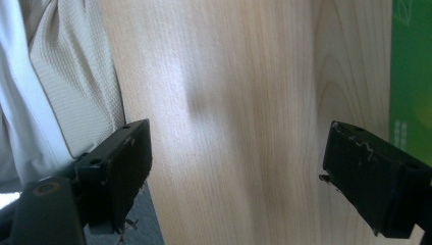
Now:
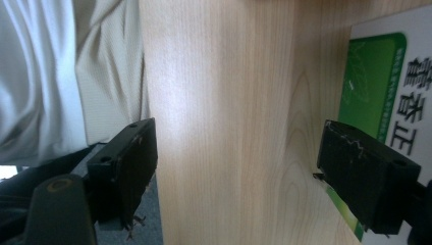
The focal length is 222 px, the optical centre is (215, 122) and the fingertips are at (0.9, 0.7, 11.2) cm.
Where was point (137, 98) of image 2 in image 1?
[115, 94]
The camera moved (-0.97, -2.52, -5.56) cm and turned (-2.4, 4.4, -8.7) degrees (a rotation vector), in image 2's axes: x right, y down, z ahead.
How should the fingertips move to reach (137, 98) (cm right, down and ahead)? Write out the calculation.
Same point in image 1: (115, 94)
Lens distortion: small
With the camera's turn undone = (115, 94) rotated by (2.4, -4.4, 8.7) degrees = (99, 66)
Disparity in x = 99 - 137 = -38 px
Pixels from centre = 99 - 215 = -116 px
Depth = (focal length × move right - pixels from centre × move ahead) / disparity = (222 × (-0.97) - (-116) × (-5.56)) / (-38) = (-215.34 - 644.96) / (-38) = -860.3 / (-38) = 22.6 cm
Right of the camera = (x - centre x) × depth / focal length = (137 - 215) × 22.6 / 222 = -7.9 cm
Down from the camera = (y - centre y) × depth / focal length = (98 - 122) × 22.6 / 222 = -2.4 cm
Offset = (right, down, depth) - fingertips = (-7.9, -2.4, 22.6) - (0.9, 0.7, 11.2) = (-8.8, -3.1, 11.4) cm
Between the fingers? no
